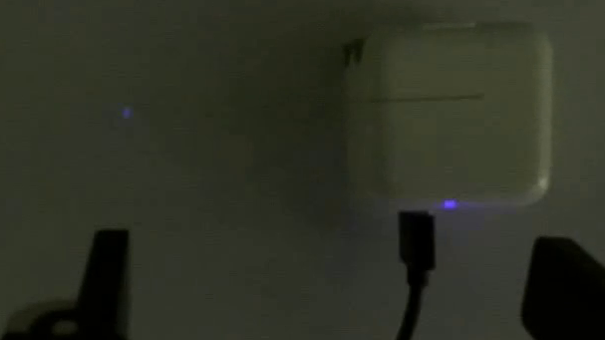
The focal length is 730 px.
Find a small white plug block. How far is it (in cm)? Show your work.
Location: (457, 113)
Edges: (447, 23), (450, 206)
Apparent size = √((450 − 447)² + (206 − 23)²) = 183 px
Actual size ≈ 4.4 cm
Depth = focal length × actual size / apparent size = 730 × 4.4 / 183 = 17.6 cm
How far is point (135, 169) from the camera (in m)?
0.21
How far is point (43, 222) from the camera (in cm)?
21.3
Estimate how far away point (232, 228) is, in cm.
21.5
